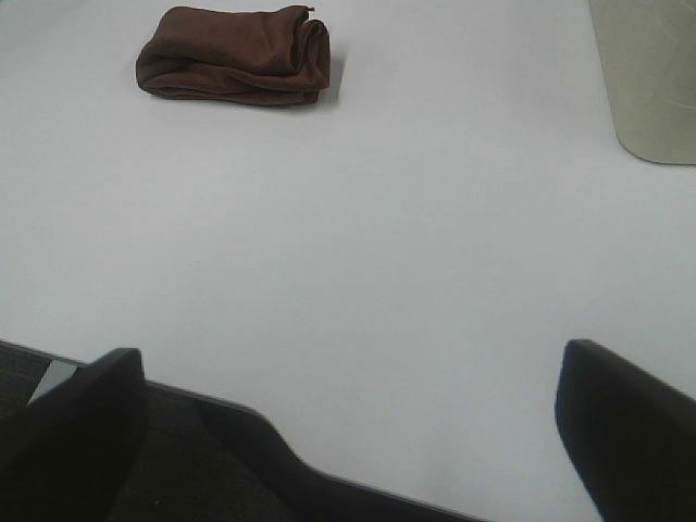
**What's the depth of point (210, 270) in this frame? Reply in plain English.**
The depth of point (210, 270) is 40.7 centimetres.

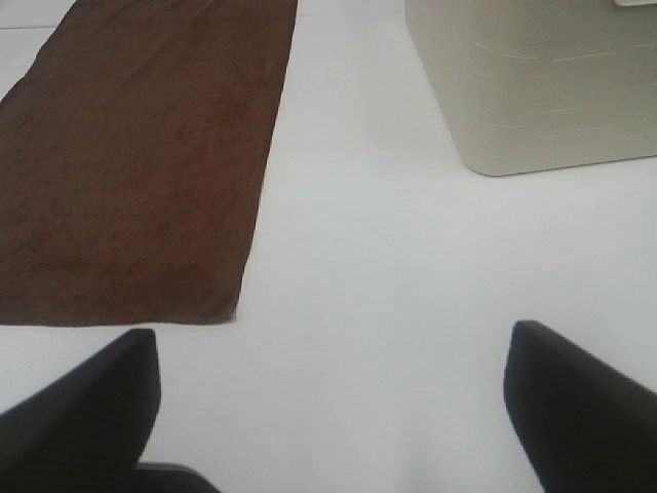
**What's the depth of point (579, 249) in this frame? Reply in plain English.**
The depth of point (579, 249) is 43.0 centimetres.

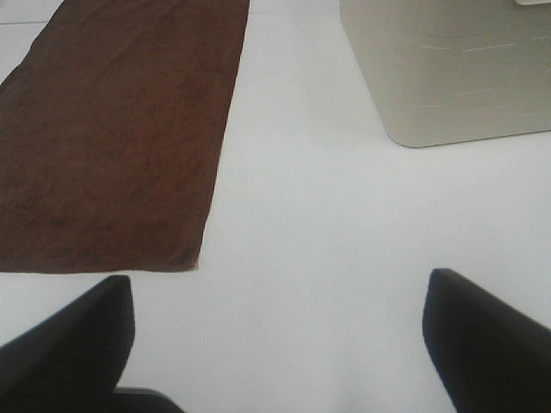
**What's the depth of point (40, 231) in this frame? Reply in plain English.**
The depth of point (40, 231) is 43.9 centimetres.

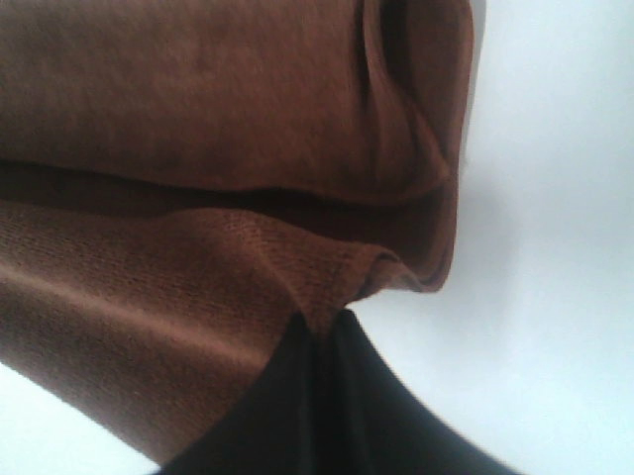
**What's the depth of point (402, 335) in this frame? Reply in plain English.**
The depth of point (402, 335) is 20.0 centimetres.

